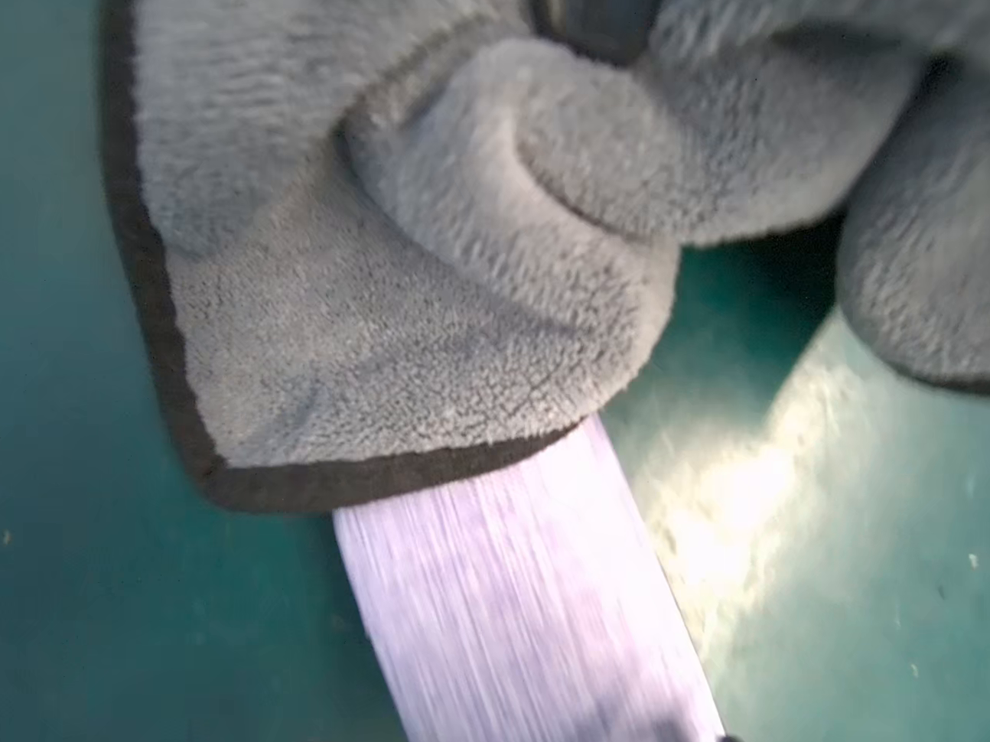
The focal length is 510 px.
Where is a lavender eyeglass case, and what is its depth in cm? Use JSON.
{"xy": [508, 612], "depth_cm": 10.0}
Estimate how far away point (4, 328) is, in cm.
12.1
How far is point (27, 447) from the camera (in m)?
0.123
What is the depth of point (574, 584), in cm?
10.2
